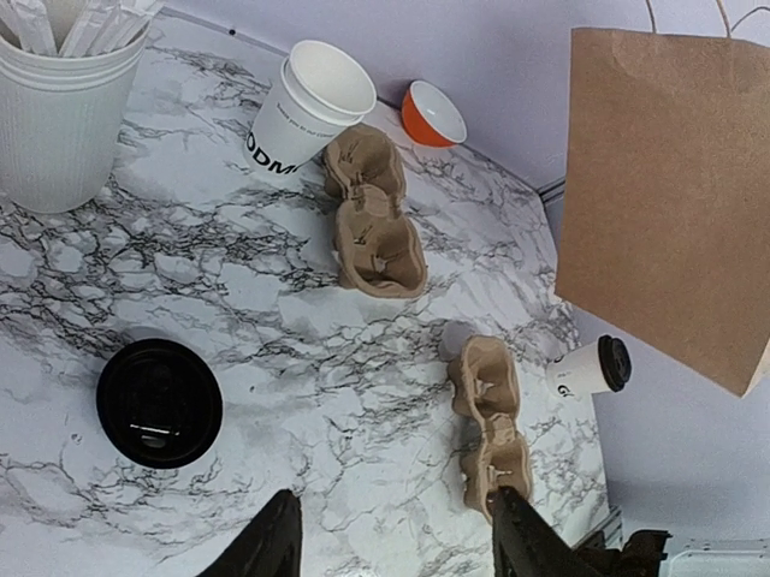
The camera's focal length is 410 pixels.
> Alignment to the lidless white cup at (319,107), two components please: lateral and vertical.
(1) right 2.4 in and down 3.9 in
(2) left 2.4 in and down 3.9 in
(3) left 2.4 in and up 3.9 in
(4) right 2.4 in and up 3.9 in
(3) left 2.4 in and up 3.9 in
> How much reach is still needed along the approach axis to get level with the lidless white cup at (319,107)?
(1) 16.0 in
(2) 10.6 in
(2) 10.6 in
